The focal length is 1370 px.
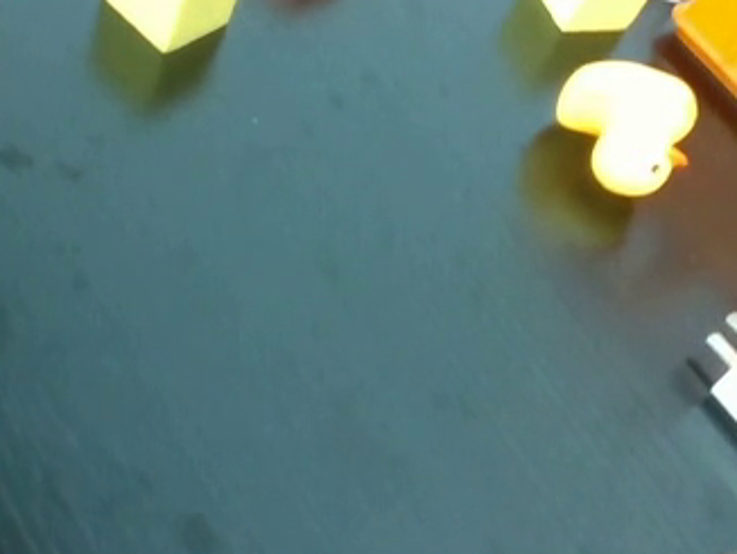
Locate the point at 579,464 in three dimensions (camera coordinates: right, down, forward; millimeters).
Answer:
(70, 62, 461)

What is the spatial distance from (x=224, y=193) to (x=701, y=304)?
18.9cm

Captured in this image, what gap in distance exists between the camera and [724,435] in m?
0.495

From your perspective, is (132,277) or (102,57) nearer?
(132,277)

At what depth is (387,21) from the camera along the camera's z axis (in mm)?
567

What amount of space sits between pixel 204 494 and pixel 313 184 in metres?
0.138

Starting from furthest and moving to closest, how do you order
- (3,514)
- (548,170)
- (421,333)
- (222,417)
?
1. (548,170)
2. (421,333)
3. (222,417)
4. (3,514)

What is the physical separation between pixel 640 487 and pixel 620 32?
0.809ft

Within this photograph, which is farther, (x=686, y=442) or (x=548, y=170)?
(x=548, y=170)

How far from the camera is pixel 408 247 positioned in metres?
0.493

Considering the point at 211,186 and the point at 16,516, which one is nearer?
the point at 16,516

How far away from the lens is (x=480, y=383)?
1.532 feet

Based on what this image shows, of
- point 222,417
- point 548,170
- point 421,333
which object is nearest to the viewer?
point 222,417

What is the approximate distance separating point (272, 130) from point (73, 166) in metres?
0.080

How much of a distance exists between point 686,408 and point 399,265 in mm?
113

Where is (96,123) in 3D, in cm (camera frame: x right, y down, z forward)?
(-9.5, -5.4, 47.5)

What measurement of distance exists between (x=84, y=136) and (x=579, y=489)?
20.5 centimetres

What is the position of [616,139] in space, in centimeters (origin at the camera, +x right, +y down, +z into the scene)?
(9.5, -5.3, 53.9)

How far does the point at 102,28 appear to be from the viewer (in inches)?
19.90

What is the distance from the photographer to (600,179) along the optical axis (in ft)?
1.795

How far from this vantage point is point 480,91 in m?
0.564

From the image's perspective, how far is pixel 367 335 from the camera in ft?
1.512

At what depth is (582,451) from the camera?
465 millimetres
